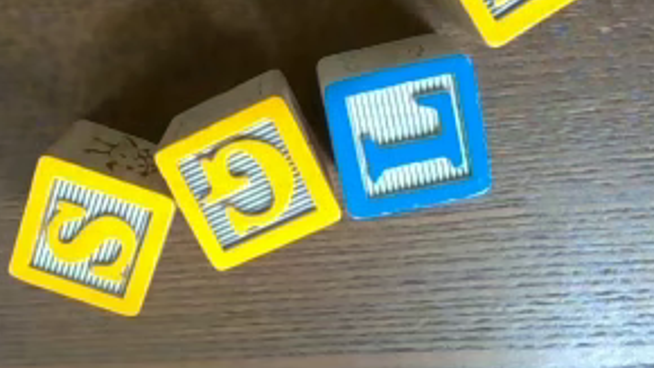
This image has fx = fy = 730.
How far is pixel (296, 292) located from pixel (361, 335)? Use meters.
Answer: 0.021 meters
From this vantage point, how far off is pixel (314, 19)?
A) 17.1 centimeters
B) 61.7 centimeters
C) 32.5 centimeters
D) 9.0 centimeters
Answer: A)
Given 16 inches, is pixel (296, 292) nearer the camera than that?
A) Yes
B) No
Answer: A)
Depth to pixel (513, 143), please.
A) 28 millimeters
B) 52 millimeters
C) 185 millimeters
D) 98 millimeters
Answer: C)
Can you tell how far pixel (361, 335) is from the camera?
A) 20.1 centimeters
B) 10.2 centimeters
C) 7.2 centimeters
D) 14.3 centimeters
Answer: A)
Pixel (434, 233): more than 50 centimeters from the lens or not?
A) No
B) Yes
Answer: A)
